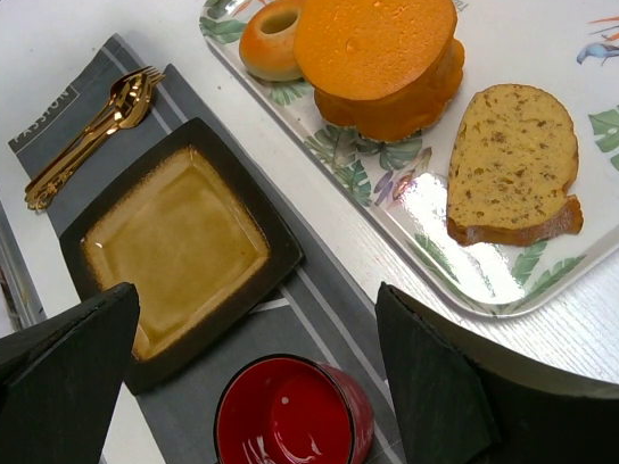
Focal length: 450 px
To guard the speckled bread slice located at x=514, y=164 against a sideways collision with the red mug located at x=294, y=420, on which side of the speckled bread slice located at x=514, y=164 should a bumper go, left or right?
left
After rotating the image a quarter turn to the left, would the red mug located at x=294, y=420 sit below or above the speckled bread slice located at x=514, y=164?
below
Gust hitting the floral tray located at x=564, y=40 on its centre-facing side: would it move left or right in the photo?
right
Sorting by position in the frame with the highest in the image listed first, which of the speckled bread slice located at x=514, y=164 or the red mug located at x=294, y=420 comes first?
the speckled bread slice
